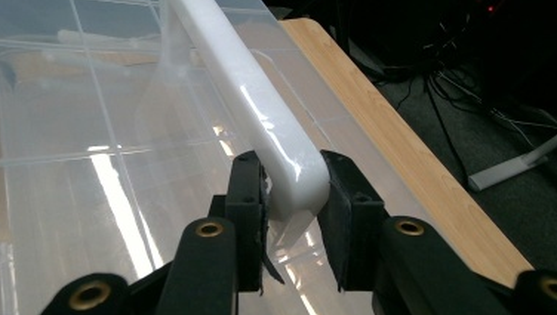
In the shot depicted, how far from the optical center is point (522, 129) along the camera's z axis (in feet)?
5.283

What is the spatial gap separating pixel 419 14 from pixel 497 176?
763 mm

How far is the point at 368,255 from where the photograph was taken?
0.078m

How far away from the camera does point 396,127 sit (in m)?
0.469

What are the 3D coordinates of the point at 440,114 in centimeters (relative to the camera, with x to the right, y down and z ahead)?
(77.7, -20.7, 157.4)

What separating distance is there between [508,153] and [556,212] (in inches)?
11.72

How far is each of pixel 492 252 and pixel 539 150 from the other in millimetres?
1341

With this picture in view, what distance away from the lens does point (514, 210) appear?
4.346ft

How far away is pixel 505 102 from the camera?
5.549ft

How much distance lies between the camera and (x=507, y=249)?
392 mm

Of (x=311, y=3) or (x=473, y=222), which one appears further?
(x=311, y=3)

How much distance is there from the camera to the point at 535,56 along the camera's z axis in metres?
1.417

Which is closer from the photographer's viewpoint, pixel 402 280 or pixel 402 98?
pixel 402 280

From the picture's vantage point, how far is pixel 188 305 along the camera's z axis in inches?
1.95

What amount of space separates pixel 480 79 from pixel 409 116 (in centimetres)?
53.2

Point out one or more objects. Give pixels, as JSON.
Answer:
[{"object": "white latch bar", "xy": [248, 87]}]

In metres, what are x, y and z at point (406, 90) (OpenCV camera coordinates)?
(0.634, -0.332, 1.621)

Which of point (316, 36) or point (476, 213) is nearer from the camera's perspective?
point (476, 213)
